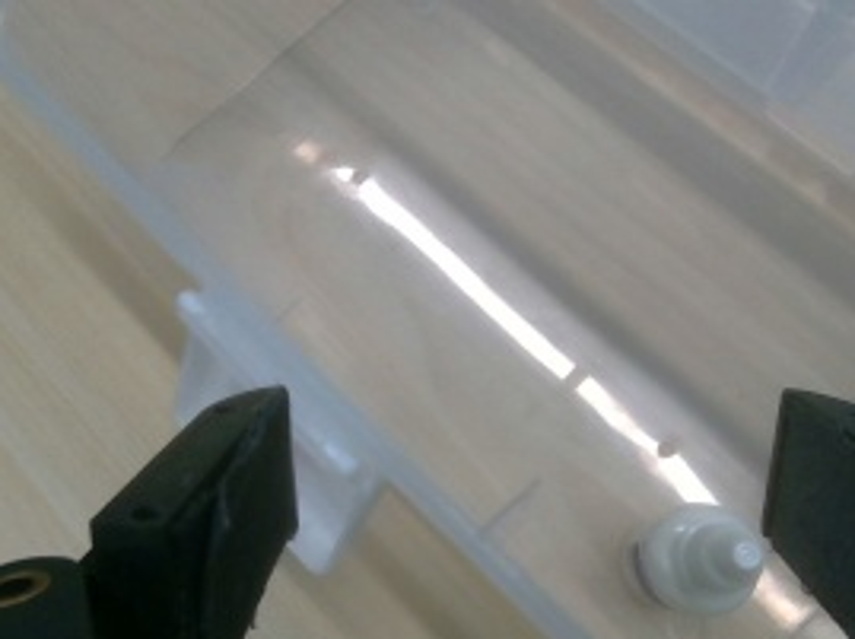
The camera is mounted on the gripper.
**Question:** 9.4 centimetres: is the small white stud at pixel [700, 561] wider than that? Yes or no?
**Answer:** No.

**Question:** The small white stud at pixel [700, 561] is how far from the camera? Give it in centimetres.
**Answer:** 23.9 centimetres.

